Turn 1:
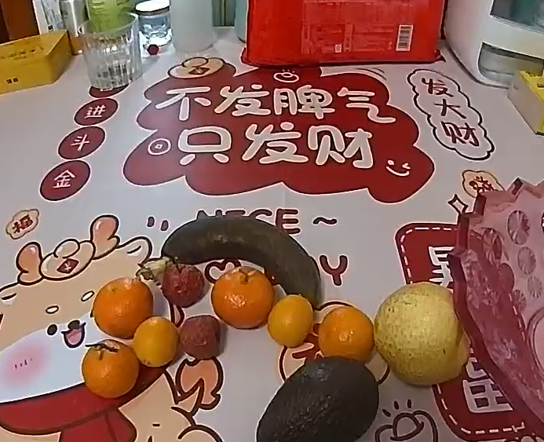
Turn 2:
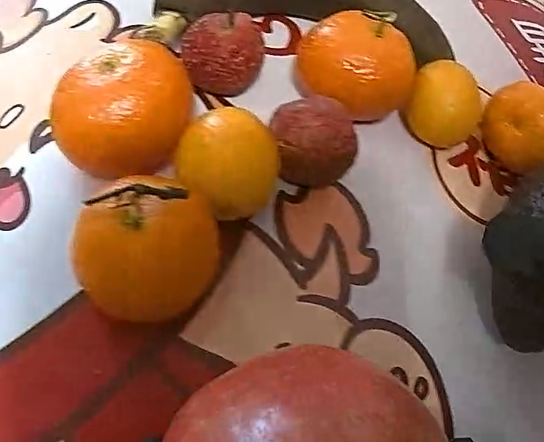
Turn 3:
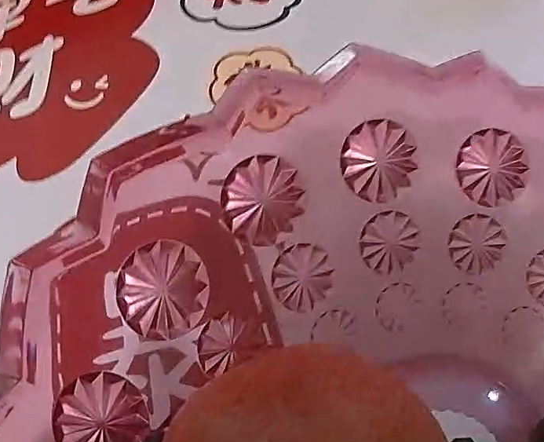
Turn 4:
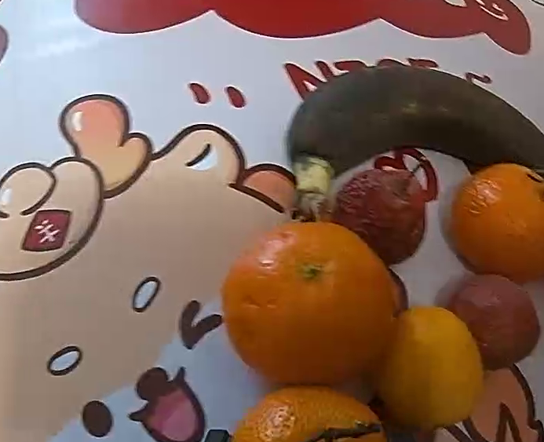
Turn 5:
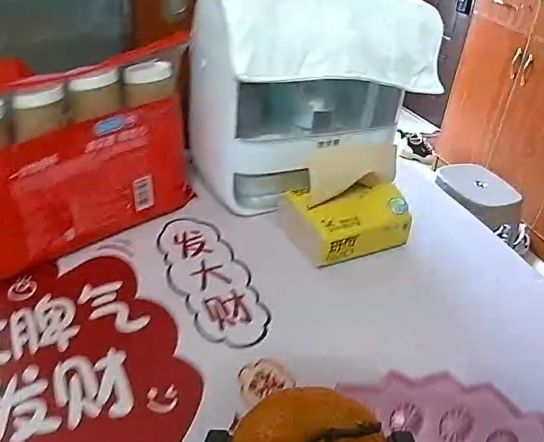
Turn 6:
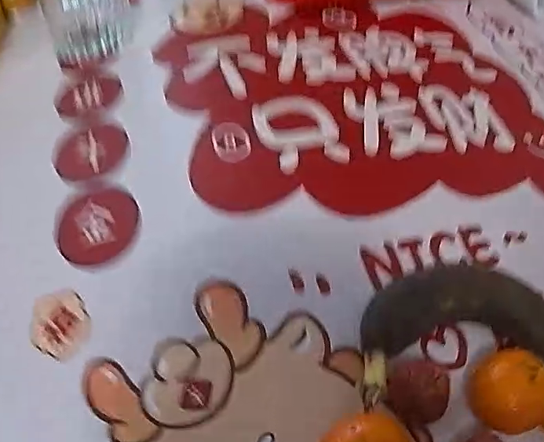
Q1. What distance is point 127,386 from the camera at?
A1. 22.8 cm

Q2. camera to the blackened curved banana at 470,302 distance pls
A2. 24.0 cm

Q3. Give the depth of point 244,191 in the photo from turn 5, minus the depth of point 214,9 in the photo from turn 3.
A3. 31.4 cm

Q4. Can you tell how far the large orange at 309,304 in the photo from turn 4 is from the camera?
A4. 11.4 cm

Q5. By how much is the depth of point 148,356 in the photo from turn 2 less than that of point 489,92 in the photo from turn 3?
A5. 2.5 cm

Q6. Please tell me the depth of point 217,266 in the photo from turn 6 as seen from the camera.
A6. 27.4 cm

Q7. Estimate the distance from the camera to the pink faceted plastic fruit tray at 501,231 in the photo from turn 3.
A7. 16.7 cm

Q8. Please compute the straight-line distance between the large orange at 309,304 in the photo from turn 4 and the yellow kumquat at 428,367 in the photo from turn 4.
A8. 3.7 cm

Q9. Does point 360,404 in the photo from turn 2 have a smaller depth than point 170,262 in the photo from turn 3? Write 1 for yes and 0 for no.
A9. 1

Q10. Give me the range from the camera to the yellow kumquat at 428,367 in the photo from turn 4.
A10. 11.8 cm

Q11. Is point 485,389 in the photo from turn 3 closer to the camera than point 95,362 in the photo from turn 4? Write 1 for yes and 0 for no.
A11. 0

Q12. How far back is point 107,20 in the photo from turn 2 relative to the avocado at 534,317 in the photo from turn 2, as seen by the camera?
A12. 5.6 cm

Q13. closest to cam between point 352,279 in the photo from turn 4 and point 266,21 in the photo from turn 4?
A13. Point 352,279 in the photo from turn 4

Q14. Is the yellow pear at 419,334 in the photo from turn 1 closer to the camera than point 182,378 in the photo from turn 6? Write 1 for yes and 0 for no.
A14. 0

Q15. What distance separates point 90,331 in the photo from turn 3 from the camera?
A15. 12.2 cm

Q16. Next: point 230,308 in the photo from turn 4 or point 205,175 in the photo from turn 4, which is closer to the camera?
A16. Point 230,308 in the photo from turn 4

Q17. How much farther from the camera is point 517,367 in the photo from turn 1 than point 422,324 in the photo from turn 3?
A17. 14.5 cm

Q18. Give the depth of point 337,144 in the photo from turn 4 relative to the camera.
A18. 16.9 cm

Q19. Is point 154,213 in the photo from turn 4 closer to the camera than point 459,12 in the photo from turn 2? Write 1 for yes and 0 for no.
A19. 1

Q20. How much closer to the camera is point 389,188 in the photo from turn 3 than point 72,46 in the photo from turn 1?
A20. 54.3 cm

